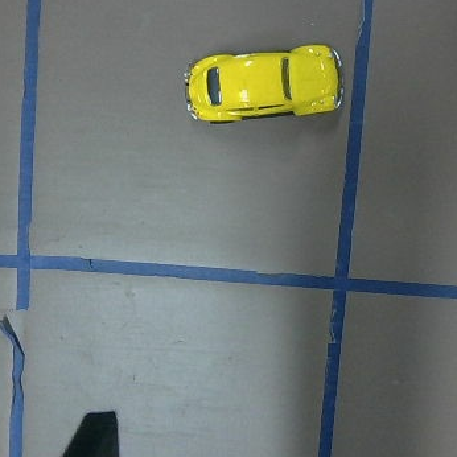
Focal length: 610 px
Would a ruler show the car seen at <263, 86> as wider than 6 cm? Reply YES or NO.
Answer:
NO
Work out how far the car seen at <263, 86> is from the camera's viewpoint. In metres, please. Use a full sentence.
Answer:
The camera sees the car seen at <263, 86> at a depth of 0.423 m.
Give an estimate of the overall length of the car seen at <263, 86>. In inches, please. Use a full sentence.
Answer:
Taking its longest dimension, the car seen at <263, 86> measures about 4.3 in.
